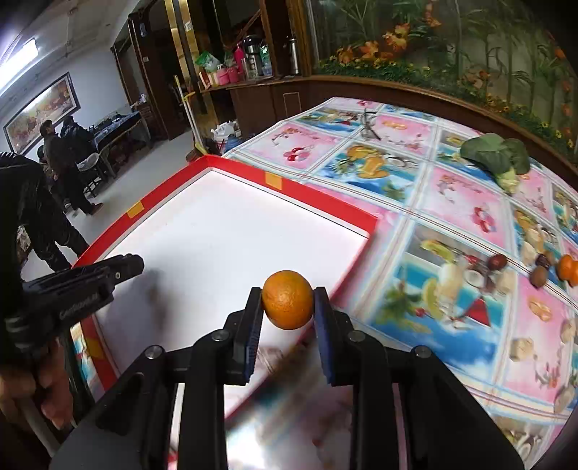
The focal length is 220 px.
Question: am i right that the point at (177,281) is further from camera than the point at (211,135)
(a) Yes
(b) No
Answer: b

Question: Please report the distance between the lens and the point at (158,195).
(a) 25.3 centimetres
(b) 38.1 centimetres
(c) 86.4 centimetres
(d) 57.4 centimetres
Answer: a

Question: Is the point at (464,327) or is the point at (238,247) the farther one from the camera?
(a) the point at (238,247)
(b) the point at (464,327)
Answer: a

